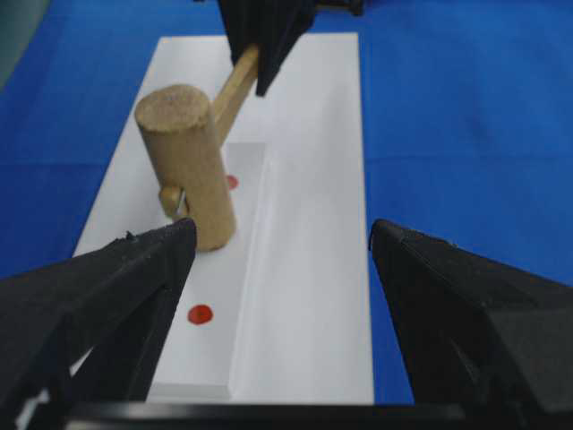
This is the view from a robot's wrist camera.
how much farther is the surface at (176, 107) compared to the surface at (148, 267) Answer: 0.173 meters
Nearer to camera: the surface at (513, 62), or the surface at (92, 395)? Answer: The surface at (92, 395)
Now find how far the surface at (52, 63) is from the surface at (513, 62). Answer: 0.505 meters
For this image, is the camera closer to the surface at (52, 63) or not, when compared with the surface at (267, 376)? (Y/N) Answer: N
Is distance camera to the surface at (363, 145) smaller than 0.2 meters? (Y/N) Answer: N
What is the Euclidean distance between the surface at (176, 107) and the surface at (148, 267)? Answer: 0.187 meters
